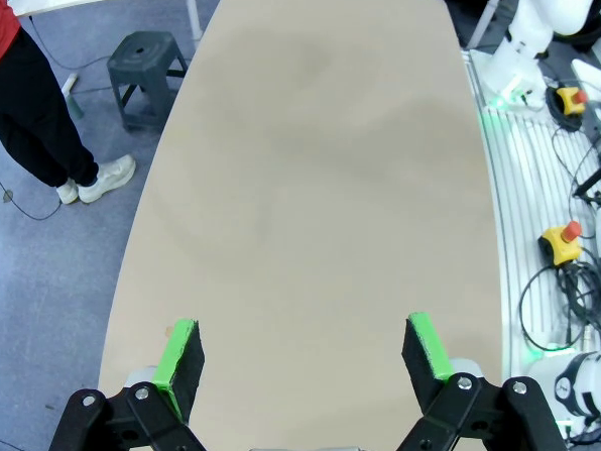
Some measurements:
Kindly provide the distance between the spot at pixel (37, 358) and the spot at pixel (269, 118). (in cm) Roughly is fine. Estimated: 146 centimetres.
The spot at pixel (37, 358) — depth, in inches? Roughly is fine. I'd estimate 48 inches.
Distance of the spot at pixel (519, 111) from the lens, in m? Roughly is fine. Looks like 0.86 metres.
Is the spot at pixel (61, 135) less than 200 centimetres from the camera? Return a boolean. true
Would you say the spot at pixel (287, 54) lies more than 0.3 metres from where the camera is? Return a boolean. true
